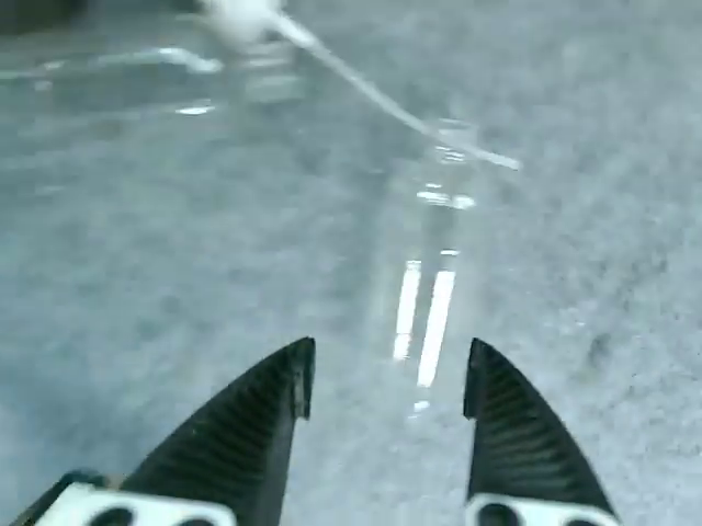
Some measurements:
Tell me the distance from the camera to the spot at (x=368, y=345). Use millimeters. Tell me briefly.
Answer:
I'd estimate 225 millimeters.
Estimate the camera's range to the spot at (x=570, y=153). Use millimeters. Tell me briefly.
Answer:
That's 201 millimeters.
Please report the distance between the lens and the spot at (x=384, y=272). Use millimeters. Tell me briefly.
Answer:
Roughly 214 millimeters.
